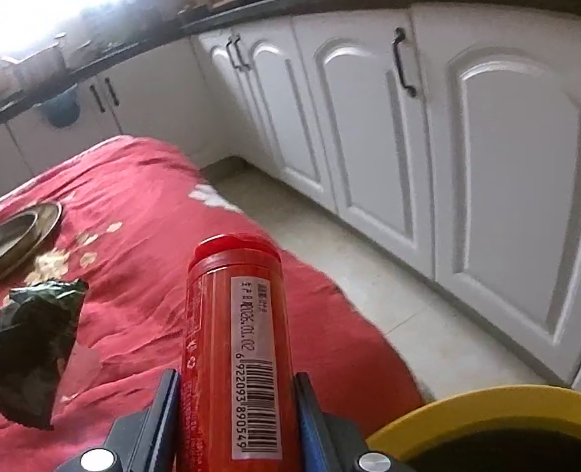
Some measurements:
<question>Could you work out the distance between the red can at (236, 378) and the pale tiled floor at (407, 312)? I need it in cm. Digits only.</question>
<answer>93</answer>
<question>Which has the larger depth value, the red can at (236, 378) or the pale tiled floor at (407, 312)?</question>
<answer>pale tiled floor</answer>
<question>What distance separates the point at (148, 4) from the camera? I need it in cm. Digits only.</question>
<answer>183</answer>
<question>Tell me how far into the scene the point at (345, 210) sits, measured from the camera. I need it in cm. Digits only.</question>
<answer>118</answer>
